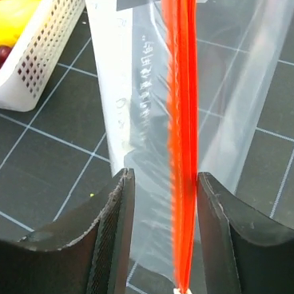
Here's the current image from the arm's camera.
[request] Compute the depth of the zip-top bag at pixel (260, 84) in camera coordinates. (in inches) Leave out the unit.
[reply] 15.0
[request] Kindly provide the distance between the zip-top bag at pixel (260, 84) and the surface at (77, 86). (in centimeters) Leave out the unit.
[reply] 24.4
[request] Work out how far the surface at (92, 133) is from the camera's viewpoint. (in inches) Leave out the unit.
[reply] 15.9
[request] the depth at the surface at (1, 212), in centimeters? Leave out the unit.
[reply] 38.4
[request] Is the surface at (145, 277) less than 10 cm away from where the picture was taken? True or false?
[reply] false
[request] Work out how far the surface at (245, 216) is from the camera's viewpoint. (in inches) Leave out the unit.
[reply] 3.1
